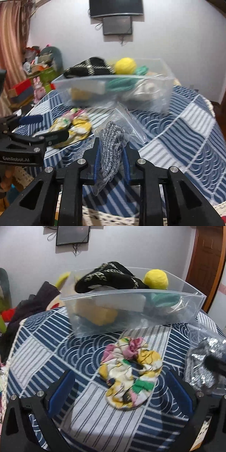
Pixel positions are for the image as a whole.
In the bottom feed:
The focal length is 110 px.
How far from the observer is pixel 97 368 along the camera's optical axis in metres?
0.140

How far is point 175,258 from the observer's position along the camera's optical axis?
1.356 metres

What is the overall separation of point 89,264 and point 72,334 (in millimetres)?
1405

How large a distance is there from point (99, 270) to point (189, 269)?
2.312 m

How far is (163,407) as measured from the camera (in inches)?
4.11

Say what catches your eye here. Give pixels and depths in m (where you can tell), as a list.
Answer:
- yellow ball [156, 278]: 0.163 m
- floral scrunchie [130, 372]: 0.120 m
- clear plastic bin [189, 307]
- black patterned cloth [109, 276]: 0.120 m
- wooden door [208, 258]

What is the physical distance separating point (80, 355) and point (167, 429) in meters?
0.149

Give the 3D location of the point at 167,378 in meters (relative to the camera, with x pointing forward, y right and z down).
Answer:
(0.103, 0.058, 0.043)

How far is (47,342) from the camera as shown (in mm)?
162

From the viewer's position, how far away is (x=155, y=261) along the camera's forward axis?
1.348m

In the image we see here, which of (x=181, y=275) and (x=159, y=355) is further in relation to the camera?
(x=181, y=275)

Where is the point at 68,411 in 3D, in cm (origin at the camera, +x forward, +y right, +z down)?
(9.7, -5.0, 7.9)

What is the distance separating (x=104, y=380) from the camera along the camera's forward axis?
0.423ft

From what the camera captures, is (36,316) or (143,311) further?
(36,316)

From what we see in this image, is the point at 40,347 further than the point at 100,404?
Yes

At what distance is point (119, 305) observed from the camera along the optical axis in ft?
0.457

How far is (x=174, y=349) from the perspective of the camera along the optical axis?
161 millimetres

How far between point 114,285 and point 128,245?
1.555 metres
